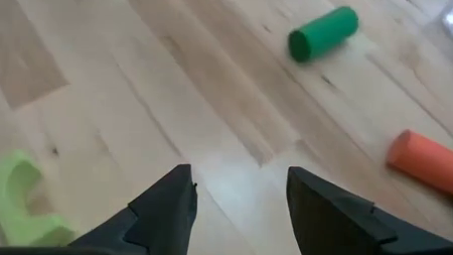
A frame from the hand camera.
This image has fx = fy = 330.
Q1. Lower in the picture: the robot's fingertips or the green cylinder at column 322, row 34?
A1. The robot's fingertips.

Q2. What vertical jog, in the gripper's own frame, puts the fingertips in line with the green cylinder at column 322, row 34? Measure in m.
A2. Up: 0.028 meters.

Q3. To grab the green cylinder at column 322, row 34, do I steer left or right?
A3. Right.

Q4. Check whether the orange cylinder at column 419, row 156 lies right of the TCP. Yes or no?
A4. Yes.

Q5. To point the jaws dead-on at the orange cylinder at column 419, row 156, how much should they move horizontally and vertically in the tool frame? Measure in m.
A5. Right: 0.141 meters and down: 0.051 meters.

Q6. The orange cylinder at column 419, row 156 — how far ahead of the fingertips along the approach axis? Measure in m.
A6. 0.117 meters.

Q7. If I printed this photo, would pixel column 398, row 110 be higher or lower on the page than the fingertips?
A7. Higher.

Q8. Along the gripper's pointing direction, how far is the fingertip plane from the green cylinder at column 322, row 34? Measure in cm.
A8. 19.3 centimeters.

